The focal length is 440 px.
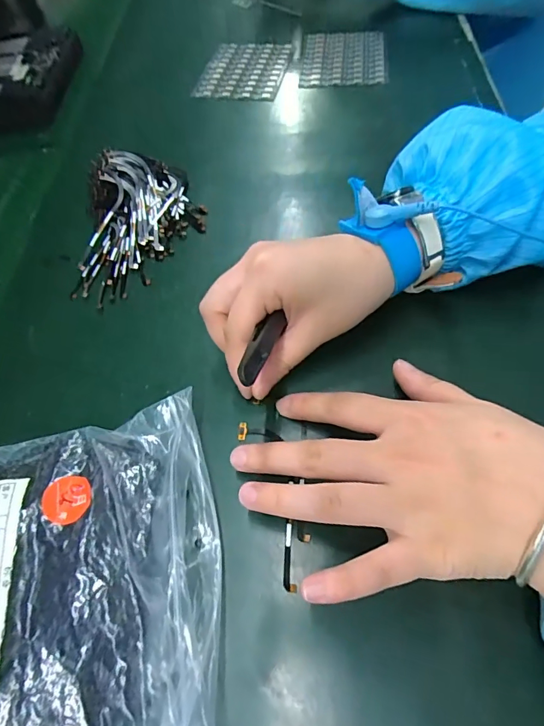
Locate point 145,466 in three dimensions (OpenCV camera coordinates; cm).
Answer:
(-6.3, 5.1, 21.6)

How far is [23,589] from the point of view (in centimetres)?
19.5

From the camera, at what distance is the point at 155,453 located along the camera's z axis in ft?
0.721

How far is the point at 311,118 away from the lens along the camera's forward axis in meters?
0.378

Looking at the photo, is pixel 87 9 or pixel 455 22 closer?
pixel 455 22

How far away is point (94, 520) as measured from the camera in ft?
0.696

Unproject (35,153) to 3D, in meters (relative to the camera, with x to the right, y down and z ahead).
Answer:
(-0.232, -0.204, 0.426)

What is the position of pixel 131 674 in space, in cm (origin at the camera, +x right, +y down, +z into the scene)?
(-5.8, 12.9, 18.1)

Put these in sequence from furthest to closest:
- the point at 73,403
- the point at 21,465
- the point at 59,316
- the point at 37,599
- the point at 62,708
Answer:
1. the point at 59,316
2. the point at 73,403
3. the point at 21,465
4. the point at 37,599
5. the point at 62,708

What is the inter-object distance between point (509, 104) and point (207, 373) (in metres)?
0.578

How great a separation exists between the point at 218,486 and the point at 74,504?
7.2 cm

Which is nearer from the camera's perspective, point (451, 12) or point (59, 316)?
point (59, 316)

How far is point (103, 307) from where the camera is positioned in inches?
11.64

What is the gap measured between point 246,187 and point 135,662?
0.305 meters

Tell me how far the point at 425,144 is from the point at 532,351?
135 millimetres

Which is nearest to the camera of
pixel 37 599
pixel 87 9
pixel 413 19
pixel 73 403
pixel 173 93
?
pixel 37 599

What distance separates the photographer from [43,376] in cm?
27.5

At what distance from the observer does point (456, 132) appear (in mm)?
240

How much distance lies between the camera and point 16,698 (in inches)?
6.85

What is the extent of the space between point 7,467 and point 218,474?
11.3cm

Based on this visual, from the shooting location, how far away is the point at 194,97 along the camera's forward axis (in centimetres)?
42.4

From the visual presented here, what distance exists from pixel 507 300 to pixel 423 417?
0.122 metres

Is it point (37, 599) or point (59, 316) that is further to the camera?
point (59, 316)
